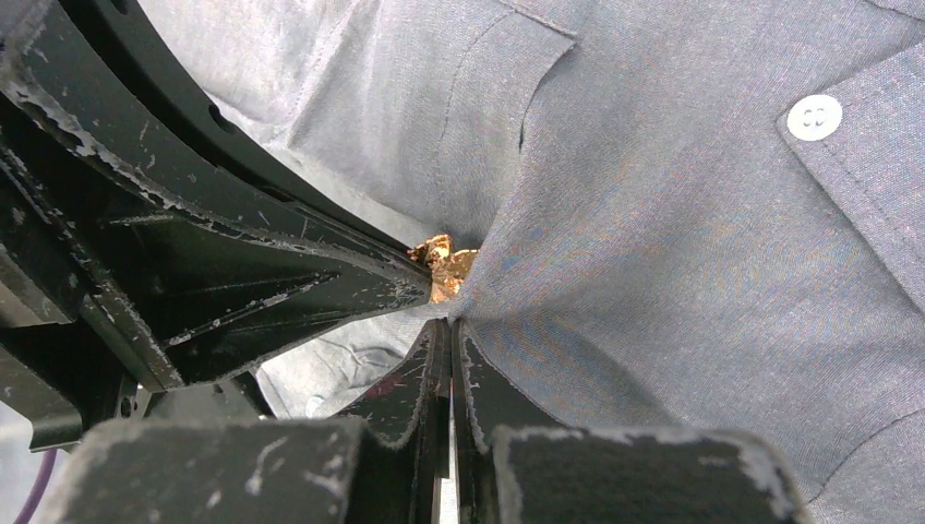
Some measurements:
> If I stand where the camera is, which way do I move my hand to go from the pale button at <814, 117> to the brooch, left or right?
left
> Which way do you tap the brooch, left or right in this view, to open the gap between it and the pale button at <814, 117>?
left
